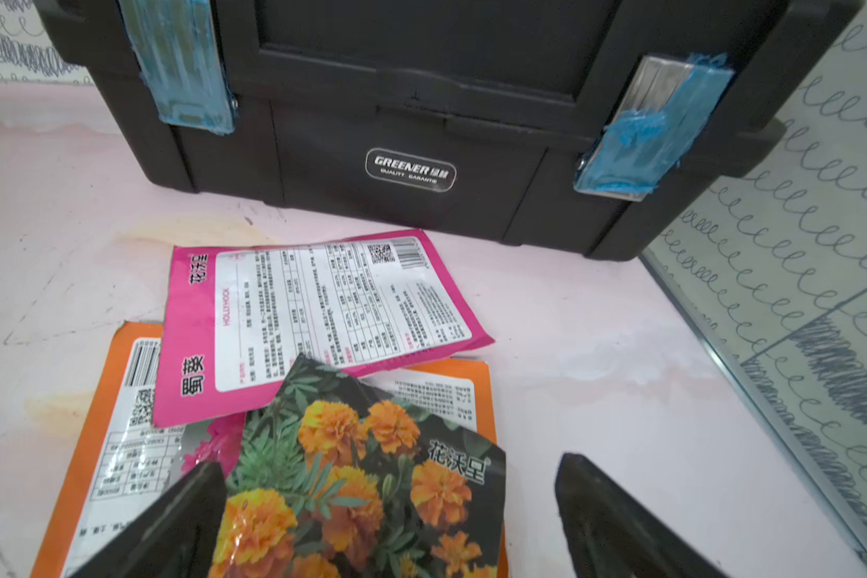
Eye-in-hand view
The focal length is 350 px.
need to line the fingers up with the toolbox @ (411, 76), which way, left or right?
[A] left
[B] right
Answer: B
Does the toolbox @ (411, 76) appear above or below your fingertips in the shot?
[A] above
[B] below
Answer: A
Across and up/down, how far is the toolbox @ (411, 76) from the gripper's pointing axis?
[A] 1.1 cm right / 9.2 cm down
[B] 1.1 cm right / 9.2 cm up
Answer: B
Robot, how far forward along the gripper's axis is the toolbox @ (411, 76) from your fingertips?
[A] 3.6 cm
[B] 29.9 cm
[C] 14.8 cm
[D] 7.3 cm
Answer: C
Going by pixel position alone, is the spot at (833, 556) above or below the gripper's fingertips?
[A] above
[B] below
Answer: B
